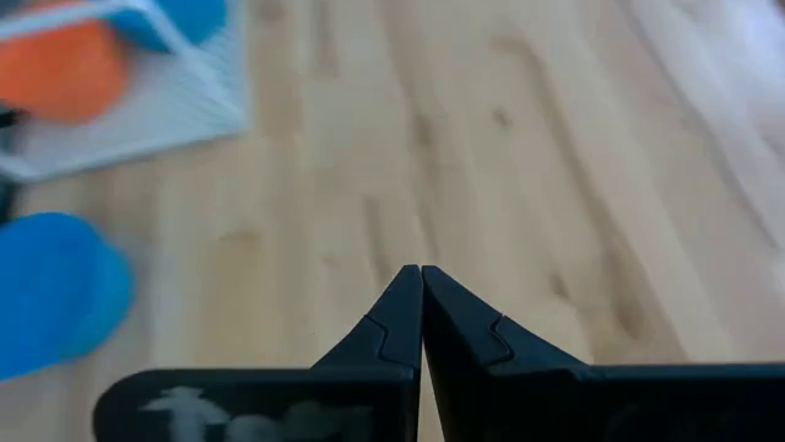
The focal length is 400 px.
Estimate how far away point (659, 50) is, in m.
0.341
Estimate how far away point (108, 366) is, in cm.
30.0
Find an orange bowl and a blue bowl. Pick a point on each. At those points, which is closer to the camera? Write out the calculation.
Orange bowl: at (64, 63), depth ~ 36.9 cm
Blue bowl: at (66, 284), depth ~ 32.6 cm
Comparison: 32.6 < 36.9
Answer: blue bowl
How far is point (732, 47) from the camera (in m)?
0.334
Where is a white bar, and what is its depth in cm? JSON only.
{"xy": [39, 23], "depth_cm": 24.3}
